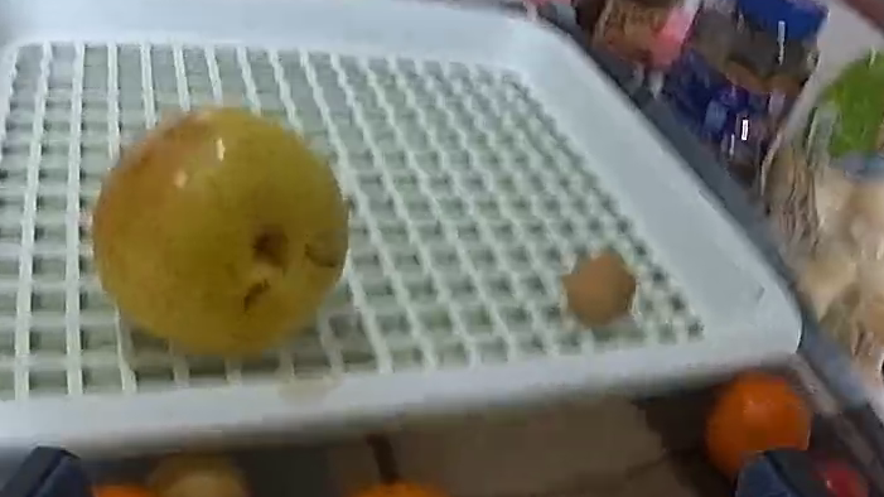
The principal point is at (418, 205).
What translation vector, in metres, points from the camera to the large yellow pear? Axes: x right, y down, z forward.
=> (-0.046, 0.004, 0.188)
